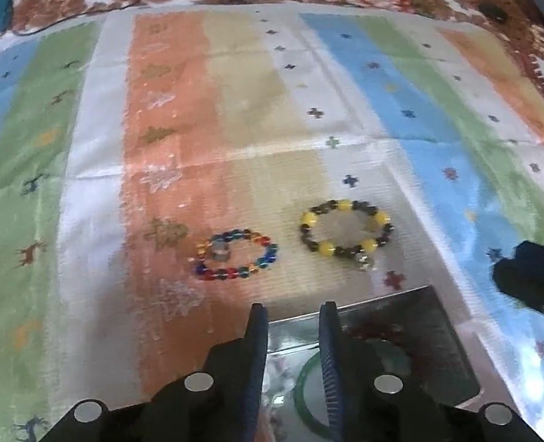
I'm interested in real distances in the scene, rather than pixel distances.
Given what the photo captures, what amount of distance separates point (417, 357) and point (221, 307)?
0.159 m

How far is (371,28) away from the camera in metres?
0.634

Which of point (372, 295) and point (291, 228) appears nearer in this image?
point (372, 295)

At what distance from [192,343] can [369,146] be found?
29.0 centimetres

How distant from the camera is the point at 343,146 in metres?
0.402

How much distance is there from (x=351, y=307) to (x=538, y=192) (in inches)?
15.12

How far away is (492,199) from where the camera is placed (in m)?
0.389

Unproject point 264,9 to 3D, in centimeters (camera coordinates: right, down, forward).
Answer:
(-2.0, -41.2, 62.3)

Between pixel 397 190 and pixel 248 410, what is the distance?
336 millimetres

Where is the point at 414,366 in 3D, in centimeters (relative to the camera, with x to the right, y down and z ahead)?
(10.8, 11.1, 24.7)

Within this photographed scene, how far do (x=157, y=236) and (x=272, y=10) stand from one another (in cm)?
53.5

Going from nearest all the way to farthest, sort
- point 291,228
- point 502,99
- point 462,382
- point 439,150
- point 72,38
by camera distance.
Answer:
point 462,382 < point 291,228 < point 439,150 < point 72,38 < point 502,99

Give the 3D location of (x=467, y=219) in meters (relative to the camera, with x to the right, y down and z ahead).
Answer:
(0.218, -0.003, 0.365)

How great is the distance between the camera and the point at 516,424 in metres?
0.059

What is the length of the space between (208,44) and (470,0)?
2.694 ft

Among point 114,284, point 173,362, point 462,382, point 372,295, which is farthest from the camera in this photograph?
point 372,295

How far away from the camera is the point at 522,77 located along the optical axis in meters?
0.642

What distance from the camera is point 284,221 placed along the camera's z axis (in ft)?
1.113

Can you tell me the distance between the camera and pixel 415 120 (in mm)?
458

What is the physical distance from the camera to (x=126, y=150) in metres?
0.369

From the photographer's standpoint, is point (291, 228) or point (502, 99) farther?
point (502, 99)

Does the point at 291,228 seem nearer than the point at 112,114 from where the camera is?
Yes

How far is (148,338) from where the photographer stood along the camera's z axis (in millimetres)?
255
